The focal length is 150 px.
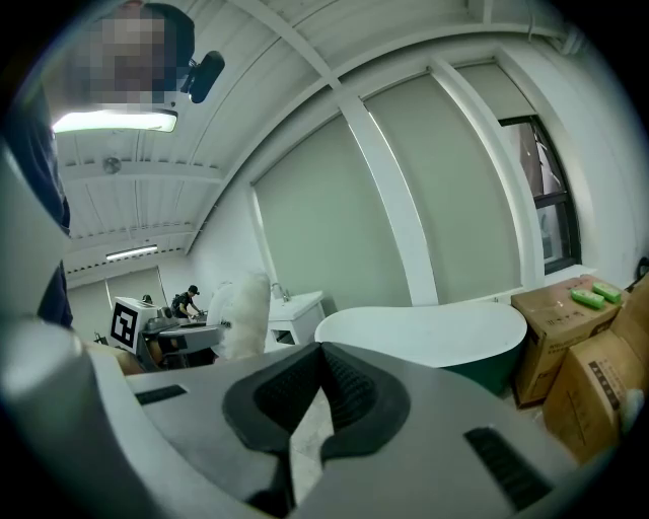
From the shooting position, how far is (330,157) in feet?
4.461

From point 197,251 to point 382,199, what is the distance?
4230 mm

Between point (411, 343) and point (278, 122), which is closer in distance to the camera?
point (411, 343)

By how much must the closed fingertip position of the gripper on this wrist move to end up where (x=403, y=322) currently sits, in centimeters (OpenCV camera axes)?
(60.7, 40.9, 94.2)

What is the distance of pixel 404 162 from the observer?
1.049m

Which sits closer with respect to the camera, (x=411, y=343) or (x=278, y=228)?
(x=411, y=343)

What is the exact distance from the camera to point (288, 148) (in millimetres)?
1552

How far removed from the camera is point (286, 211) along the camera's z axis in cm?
173.0

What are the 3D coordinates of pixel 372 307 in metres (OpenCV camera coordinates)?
(0.405, 0.380, 1.220)

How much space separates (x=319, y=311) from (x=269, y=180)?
1.725 meters

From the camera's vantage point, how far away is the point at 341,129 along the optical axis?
124.5 cm

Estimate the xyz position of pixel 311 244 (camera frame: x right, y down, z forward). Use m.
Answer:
(-0.131, -0.185, 1.620)

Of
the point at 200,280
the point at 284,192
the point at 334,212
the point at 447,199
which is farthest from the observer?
the point at 200,280

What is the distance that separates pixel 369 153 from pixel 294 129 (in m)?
0.884

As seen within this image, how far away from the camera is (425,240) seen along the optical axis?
0.988 meters

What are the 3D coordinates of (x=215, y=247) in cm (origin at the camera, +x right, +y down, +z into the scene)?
(-208.4, -27.6, 258.6)

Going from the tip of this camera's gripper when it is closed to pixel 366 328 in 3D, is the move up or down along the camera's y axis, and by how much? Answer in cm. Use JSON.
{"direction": "down", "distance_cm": 48.5}

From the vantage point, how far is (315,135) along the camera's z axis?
1388 mm

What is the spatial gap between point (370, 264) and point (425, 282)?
0.485m

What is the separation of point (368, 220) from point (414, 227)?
402 millimetres

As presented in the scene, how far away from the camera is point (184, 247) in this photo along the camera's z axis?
354.8 cm

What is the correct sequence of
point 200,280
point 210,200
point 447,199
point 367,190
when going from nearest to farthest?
1. point 447,199
2. point 367,190
3. point 210,200
4. point 200,280

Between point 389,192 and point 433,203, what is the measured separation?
36.1cm

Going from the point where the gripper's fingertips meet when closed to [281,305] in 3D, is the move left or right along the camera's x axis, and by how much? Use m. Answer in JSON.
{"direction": "left", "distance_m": 0.451}

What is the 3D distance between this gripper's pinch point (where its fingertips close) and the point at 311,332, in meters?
1.332

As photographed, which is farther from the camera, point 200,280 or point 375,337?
point 200,280

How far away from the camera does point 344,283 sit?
1499mm
